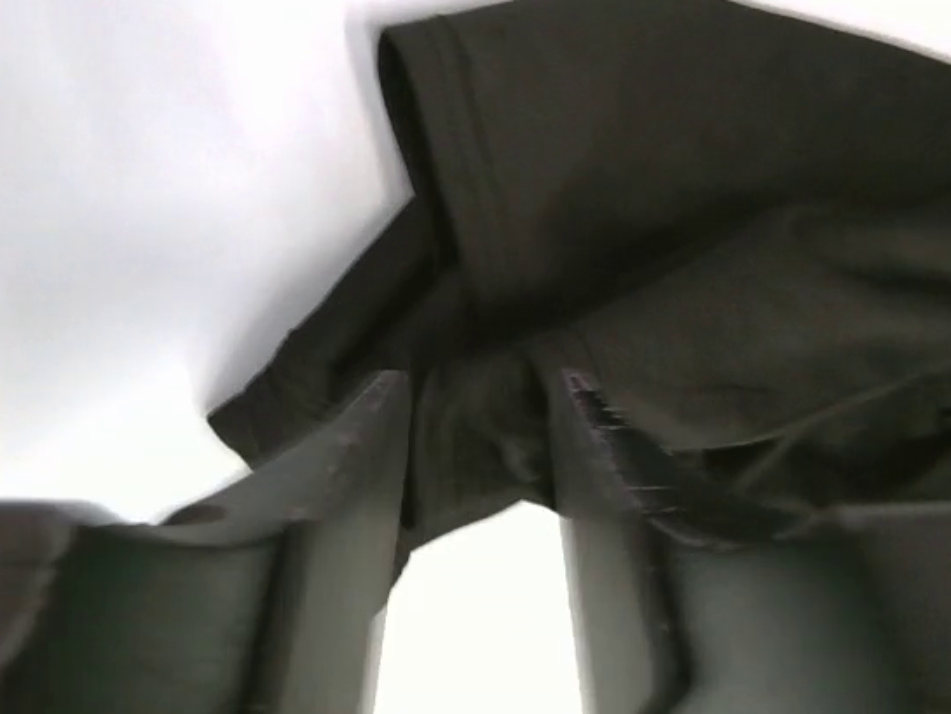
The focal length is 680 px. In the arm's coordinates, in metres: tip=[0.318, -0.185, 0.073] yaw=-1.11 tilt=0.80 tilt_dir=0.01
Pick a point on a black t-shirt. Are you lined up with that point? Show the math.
Black t-shirt: pixel (705, 180)
Going straight down, the gripper lands at: (405, 342)
Gap right in the picture ~ 0.107 m
Gap up in the picture ~ 0.044 m
Picture right, in the arm's axes = (cos(yaw), sin(yaw)) = (cos(-1.11), sin(-1.11)) = (0.445, -0.896)
Picture up, in the arm's axes = (-sin(yaw), cos(yaw)) = (0.896, 0.445)
Move = gap right * picture right + gap up * picture up = 0.107 * (0.445, -0.896) + 0.044 * (0.896, 0.445) = (0.087, -0.076) m
New position = tip + move = (0.318, -0.185) + (0.087, -0.076) = (0.405, -0.261) m
Distance to move = sqrt(0.087**2 + (-0.076)**2) = 0.116 m
Lined up (within 0.02 m)? 0.116 >= 0.02, so no
